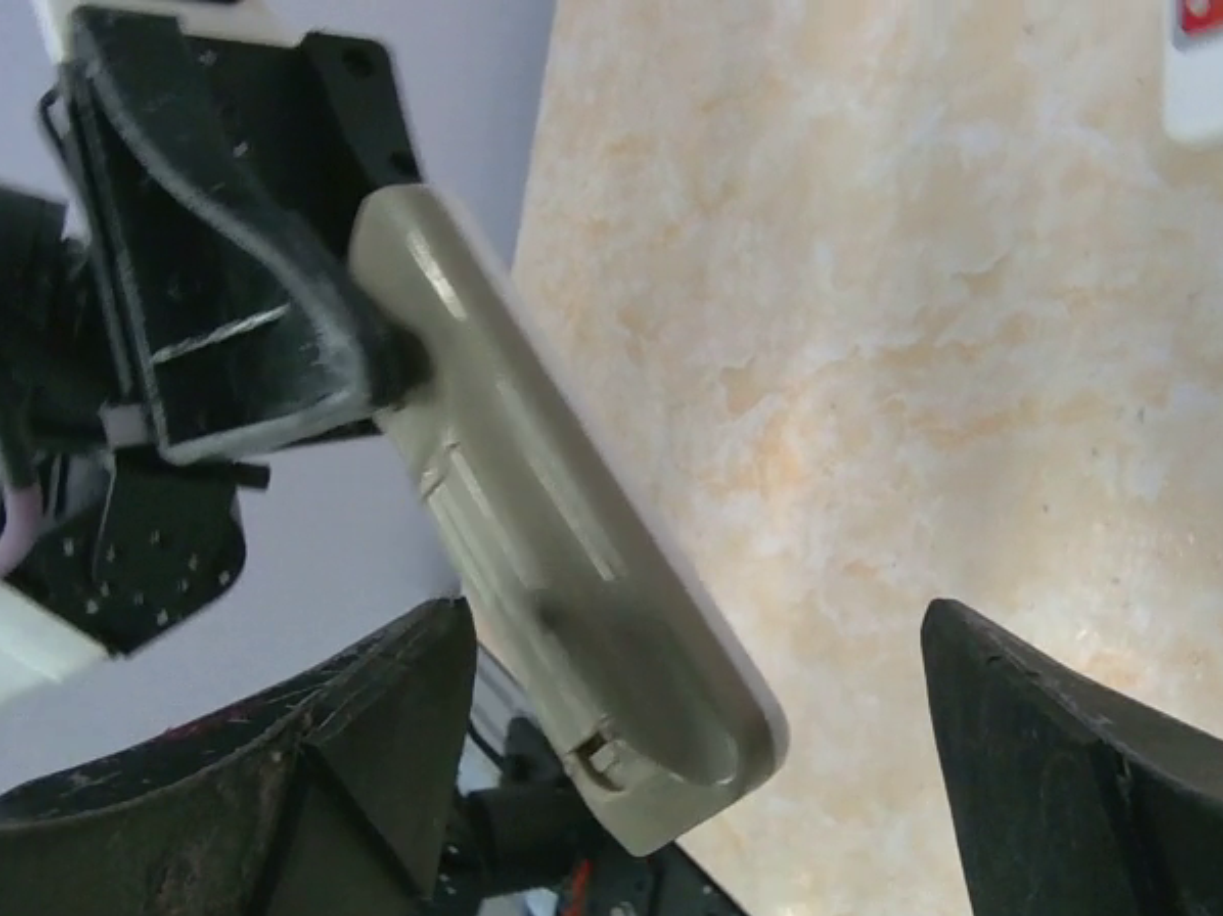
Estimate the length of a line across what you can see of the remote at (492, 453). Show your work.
True size ≈ 12.4 cm
Edge pixels: (354, 237), (719, 810)
Size in pixels = √((719 - 354)² + (810 - 237)²) = 679 px
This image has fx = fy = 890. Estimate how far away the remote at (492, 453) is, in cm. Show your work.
Depth = focal length × true size / size in pixels = 890 × 12.4 / 679 = 16.3 cm
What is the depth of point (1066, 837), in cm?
8.9
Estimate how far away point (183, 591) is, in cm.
30.4
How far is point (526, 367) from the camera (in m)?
0.155
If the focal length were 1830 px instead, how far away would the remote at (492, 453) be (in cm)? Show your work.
Depth = focal length × true size / size in pixels = 1830 × 12.4 / 679 = 33.4 cm
